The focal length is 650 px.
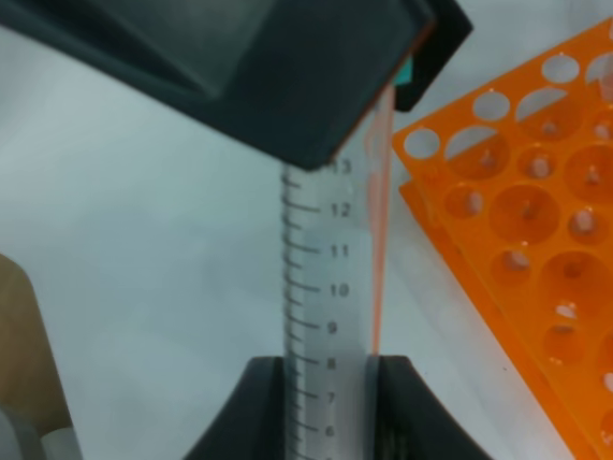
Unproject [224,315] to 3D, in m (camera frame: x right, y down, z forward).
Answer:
(-0.045, 0.047, 0.356)

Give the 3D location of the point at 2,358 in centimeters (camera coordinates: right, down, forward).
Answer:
(-52.3, 22.1, 113.7)

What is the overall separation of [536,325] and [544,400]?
48 mm

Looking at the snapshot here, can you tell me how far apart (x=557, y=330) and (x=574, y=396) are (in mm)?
28

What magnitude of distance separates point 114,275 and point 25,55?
0.192 meters

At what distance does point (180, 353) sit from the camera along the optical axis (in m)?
0.352

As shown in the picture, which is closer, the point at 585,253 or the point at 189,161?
the point at 585,253

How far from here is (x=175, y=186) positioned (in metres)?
0.397

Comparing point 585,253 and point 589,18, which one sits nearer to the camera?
point 585,253

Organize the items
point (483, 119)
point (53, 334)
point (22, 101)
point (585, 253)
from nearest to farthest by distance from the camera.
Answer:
point (585, 253) → point (483, 119) → point (53, 334) → point (22, 101)

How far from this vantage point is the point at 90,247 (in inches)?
15.38

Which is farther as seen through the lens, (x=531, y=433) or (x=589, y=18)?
(x=589, y=18)

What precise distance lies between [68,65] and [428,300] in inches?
11.63

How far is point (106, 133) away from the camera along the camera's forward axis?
424 millimetres

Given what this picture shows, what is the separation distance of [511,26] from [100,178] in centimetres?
26.7

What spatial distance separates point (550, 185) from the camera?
0.988 ft

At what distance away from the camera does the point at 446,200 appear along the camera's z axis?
1.013 feet

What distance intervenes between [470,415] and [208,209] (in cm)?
18.4

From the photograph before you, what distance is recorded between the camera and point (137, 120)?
16.66 inches

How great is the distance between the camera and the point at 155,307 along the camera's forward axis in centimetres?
36.6

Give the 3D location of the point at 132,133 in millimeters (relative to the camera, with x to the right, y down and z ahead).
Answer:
(-111, -61, 420)

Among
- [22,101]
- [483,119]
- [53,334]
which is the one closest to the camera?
[483,119]

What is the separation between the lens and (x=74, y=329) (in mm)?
371
